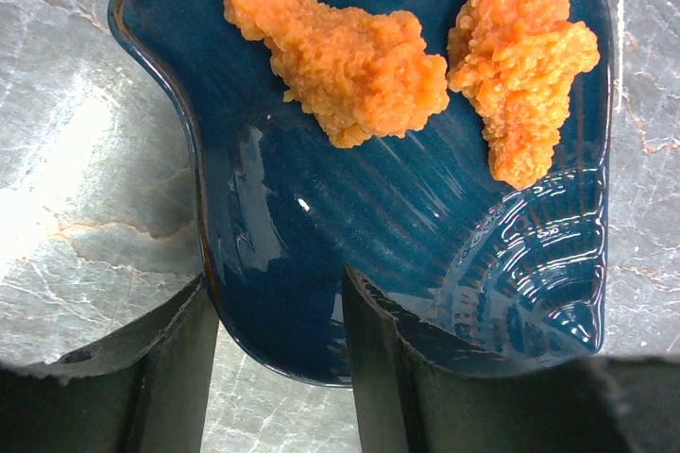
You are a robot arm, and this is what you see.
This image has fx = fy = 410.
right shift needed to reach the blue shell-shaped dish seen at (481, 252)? yes
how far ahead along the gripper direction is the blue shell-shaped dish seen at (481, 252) approx. 1.9 centimeters
